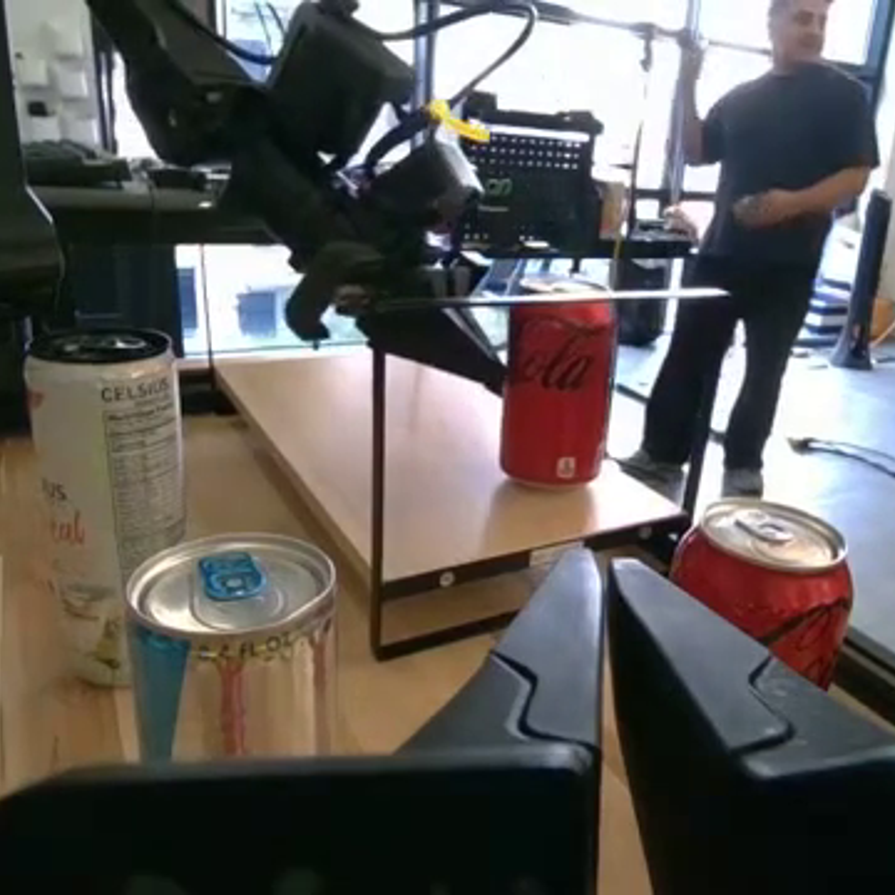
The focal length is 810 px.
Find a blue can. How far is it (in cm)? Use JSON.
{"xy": [234, 595], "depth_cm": 20.7}
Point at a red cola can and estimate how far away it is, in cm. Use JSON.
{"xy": [560, 334], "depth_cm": 45.3}
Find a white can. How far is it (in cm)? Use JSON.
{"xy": [100, 371], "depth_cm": 31.2}
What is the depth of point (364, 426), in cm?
58.9
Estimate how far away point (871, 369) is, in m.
4.713
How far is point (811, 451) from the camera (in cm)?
333.0
